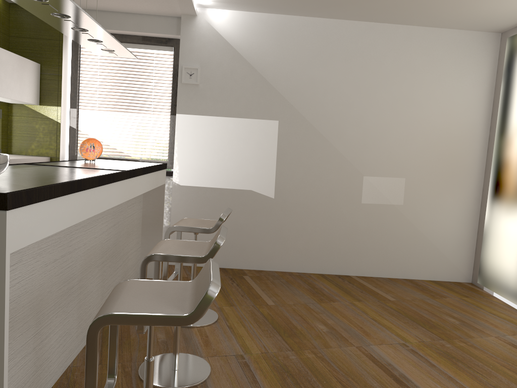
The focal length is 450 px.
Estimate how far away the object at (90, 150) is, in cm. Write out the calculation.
Edge pixels: (79, 149), (102, 149)
Physical size ≈ 19.1 cm
Size in pixels = 102 − 79 = 23 px
Distance = focal length × physical size / size in pixels = 450 × 19.1 / 23 = 373.7 cm
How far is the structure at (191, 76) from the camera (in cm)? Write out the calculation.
Edge pixels: (181, 75), (199, 75)
Physical size ≈ 19.1 cm
Size in pixels = 199 − 181 = 18 px
Distance = focal length × physical size / size in pixels = 450 × 19.1 / 18 = 477.5 cm
